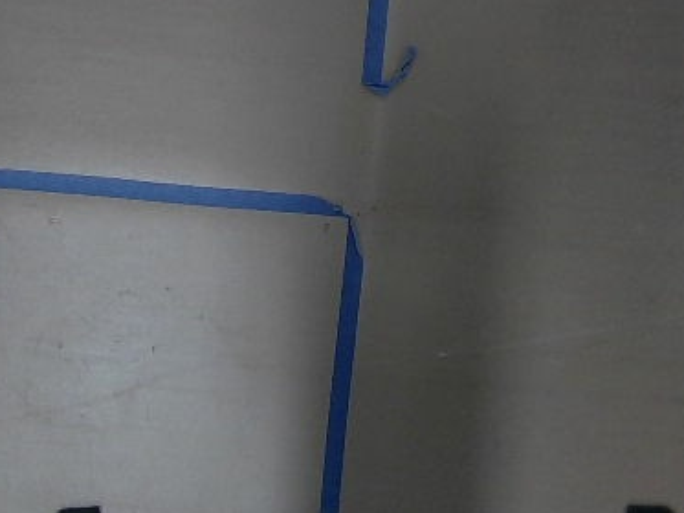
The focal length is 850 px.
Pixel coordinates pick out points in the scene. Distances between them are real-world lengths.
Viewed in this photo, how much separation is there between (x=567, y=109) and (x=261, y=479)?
0.837 ft

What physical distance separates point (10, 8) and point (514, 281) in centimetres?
29.6

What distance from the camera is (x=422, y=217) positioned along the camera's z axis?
0.447 metres

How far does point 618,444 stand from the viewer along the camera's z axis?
47.4cm

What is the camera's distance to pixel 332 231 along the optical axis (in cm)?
44.6

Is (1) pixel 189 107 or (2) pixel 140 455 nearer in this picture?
(1) pixel 189 107

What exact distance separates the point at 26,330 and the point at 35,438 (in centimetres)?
6.0

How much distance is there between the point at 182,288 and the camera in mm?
446

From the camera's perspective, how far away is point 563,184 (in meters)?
0.449

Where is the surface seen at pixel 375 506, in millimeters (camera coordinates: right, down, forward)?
(18, 136, 472)

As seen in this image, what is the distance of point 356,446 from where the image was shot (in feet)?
1.528

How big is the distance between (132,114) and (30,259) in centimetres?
9.4

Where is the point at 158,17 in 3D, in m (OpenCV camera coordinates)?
(-0.093, -0.121, 0.423)

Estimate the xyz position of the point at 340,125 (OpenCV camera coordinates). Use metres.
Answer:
(-0.001, -0.068, 0.437)

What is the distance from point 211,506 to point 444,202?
0.680ft

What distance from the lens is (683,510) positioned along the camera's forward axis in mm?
483

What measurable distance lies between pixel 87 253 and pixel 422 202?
17.8cm

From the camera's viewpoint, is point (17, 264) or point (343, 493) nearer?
point (17, 264)

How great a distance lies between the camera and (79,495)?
0.462 m

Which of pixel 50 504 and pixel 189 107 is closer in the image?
pixel 189 107

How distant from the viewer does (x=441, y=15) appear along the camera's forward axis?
1.413ft
